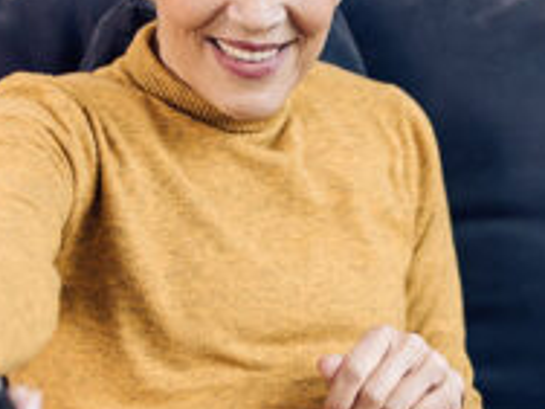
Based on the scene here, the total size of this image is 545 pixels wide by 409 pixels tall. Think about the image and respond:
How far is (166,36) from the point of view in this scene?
114 cm

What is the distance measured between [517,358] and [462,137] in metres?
0.30

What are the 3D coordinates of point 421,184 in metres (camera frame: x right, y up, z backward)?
(0.16, 0.02, -1.31)

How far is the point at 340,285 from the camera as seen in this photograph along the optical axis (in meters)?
1.15

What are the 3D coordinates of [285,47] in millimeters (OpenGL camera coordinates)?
(14, 146, -1135)

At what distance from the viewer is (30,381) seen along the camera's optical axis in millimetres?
1098

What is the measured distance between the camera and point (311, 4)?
43.7 inches

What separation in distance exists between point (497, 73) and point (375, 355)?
597 millimetres

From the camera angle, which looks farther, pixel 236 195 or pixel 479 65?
pixel 479 65

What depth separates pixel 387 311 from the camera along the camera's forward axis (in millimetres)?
1185

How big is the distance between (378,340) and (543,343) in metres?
0.56

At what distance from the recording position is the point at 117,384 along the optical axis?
1.07 metres

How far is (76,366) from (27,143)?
0.69 feet

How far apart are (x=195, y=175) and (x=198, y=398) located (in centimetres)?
21

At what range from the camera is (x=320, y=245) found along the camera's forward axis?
116cm

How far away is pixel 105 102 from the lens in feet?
3.73

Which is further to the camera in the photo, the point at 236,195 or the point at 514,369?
the point at 514,369

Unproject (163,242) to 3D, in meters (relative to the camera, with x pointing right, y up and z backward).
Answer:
(-0.10, -0.03, -1.09)

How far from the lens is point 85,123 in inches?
43.4

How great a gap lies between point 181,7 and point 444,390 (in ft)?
1.38
